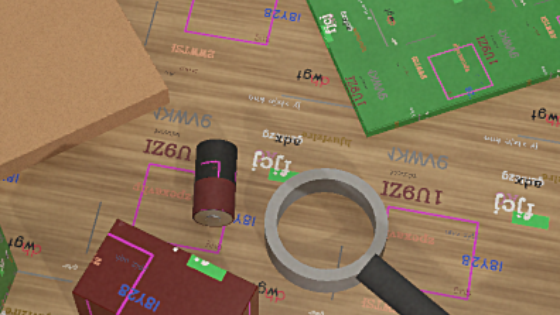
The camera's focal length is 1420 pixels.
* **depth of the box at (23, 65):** 115.1 cm
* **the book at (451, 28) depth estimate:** 118.7 cm
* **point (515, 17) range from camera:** 119.3 cm
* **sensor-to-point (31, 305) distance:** 108.3 cm
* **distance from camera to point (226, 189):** 109.6 cm
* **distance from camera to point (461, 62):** 117.2 cm
